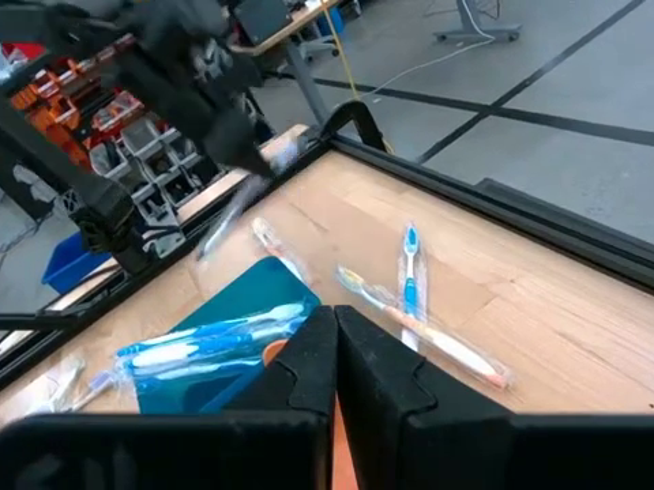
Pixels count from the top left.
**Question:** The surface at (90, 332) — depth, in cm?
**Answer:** 64.6 cm

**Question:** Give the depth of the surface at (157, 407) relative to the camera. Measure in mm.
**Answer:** 387 mm

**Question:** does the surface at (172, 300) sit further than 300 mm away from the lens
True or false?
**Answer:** true

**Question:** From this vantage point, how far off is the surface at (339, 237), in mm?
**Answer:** 547 mm

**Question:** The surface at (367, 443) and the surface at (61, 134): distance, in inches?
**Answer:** 96.0 in

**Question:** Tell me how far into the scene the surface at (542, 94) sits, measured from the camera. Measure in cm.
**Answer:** 216.4 cm

